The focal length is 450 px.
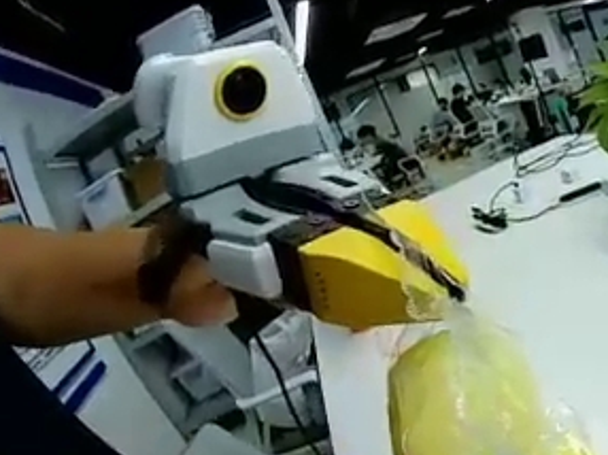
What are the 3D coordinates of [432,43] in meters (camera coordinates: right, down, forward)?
(1.575, -2.526, 5.558)

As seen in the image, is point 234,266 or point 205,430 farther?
point 205,430

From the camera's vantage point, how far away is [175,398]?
8.514ft

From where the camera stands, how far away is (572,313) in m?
0.502

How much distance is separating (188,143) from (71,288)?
0.238 m

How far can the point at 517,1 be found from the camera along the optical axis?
4.893 metres

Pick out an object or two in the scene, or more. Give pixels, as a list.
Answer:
- yellow bag [485,439]

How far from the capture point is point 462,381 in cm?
9.3

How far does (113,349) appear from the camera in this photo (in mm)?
2365

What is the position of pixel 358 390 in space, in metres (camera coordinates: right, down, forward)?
(0.070, 0.234, 0.617)

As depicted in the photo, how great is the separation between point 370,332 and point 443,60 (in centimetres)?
562.5

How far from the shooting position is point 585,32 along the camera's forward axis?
454.9 centimetres

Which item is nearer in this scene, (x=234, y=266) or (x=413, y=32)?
(x=234, y=266)

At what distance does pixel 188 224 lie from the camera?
0.667 feet

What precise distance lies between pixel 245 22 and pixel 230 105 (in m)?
4.172

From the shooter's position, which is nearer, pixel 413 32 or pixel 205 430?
pixel 205 430

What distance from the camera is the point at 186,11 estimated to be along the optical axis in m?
2.259

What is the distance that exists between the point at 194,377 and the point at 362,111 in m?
4.421
